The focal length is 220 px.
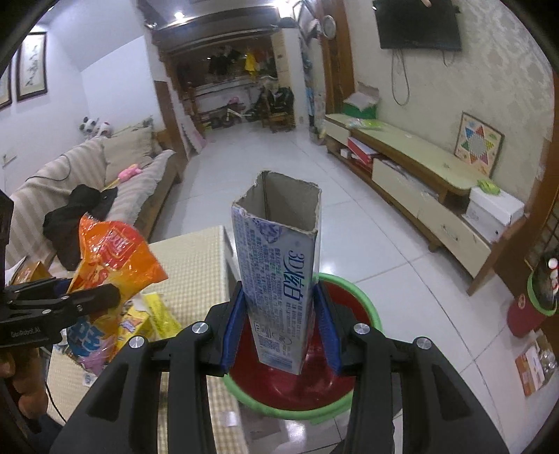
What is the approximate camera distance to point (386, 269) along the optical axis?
0.909 metres

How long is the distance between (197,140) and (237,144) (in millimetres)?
659

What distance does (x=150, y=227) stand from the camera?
44.74 inches

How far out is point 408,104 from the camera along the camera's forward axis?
1152 millimetres

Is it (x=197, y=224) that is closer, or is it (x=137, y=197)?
(x=137, y=197)

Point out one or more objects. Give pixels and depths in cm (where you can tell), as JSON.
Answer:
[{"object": "red bin", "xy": [349, 384]}, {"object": "littered table", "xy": [196, 265], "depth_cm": 44.4}]

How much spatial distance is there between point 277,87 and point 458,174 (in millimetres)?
3092

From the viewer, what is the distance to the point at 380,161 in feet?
3.945

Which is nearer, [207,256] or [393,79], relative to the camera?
[207,256]

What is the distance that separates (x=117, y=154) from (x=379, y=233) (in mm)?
2057

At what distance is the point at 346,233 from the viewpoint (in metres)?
1.132

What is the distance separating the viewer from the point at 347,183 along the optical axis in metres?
1.549

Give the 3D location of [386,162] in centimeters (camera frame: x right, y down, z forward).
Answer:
(66.3, -45.2, 116.9)

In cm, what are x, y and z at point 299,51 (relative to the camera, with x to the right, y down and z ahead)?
(27.7, -263.2, 221.7)

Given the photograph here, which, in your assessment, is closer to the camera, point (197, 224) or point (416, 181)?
point (416, 181)

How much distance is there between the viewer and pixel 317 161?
192.0 centimetres

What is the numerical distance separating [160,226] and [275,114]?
92.68 inches

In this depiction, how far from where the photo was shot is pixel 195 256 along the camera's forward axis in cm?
47.0
